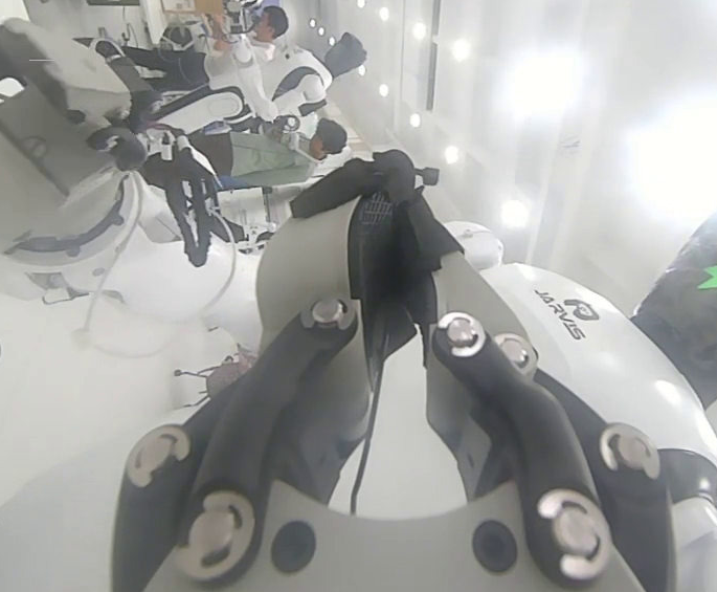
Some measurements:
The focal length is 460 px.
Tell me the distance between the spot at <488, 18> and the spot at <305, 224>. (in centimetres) around 488.9 centimetres
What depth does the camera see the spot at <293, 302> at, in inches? around 4.5 inches
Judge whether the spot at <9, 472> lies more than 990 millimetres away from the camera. yes
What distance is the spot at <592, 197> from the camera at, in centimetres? around 325.5 centimetres
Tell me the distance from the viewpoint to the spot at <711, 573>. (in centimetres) around 34.2 centimetres
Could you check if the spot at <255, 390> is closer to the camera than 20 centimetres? yes
